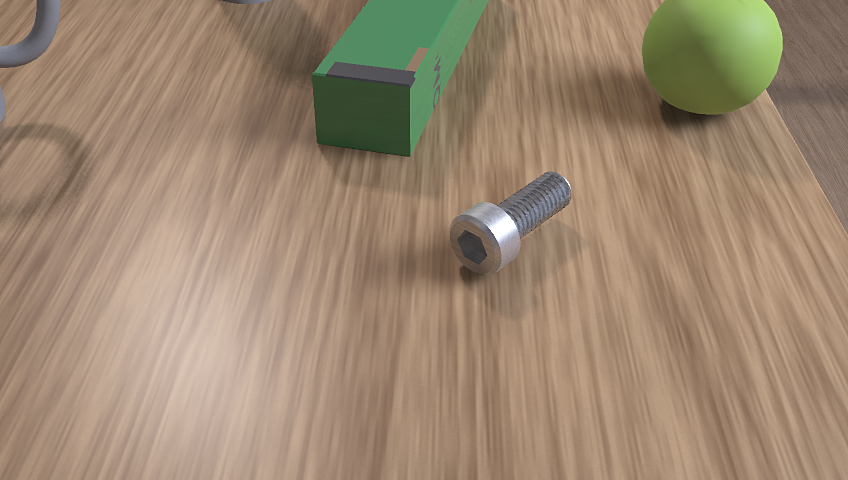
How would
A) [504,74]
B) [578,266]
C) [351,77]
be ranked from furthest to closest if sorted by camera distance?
[504,74]
[351,77]
[578,266]

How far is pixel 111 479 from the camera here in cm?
26.2

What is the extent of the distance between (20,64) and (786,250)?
0.34 meters

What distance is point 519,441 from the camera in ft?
0.90

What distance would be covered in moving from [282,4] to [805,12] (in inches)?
83.70

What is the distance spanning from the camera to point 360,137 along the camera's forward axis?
0.40 metres

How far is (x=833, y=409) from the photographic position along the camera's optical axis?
0.28 m

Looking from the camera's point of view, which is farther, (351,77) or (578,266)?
(351,77)

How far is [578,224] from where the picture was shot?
1.187 feet

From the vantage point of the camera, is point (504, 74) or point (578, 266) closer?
point (578, 266)

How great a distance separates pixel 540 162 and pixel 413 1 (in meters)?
0.11

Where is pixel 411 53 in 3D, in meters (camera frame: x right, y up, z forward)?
(-0.006, 0.083, 0.402)

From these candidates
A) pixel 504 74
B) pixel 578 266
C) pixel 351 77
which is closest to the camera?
pixel 578 266

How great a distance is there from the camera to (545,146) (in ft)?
1.34

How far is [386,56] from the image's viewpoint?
15.73 inches

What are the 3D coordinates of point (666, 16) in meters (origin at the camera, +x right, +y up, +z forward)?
(0.109, 0.100, 0.408)

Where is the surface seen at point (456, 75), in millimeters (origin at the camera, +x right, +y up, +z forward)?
(17, 84, 463)

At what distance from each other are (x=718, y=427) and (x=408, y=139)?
0.18m

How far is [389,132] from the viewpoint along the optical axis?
1.294 feet

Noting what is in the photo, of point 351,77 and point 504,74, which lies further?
point 504,74

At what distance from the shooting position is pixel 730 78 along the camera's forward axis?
0.40 meters

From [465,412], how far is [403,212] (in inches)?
4.27

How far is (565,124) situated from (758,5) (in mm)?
98
